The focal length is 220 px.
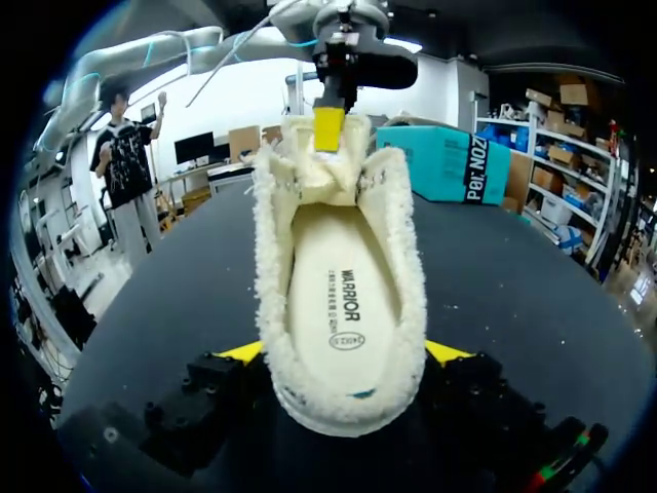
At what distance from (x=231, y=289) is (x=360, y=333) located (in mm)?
126

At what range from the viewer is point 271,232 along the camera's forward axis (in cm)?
9.4

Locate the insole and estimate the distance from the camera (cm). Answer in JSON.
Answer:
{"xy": [345, 297], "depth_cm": 12.0}

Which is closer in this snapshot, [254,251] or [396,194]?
[396,194]

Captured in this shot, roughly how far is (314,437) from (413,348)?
0.212 ft

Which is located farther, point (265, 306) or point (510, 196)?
point (510, 196)

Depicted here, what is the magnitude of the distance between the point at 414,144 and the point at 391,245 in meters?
0.387

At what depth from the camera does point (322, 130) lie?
0.160 m

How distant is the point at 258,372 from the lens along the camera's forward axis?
0.082 metres

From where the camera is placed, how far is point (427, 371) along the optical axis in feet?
0.260

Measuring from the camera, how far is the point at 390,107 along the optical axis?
2708 mm

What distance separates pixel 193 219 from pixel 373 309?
1.268 feet

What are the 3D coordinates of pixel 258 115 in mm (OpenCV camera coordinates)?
(-1192, -2072, 2351)

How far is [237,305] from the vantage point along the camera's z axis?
152mm

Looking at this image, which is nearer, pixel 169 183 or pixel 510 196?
pixel 510 196

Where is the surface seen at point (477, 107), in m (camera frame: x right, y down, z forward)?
(2.374, -2.724, 2.475)

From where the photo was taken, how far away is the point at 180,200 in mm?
2472

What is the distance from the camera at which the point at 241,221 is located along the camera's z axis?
0.994 feet
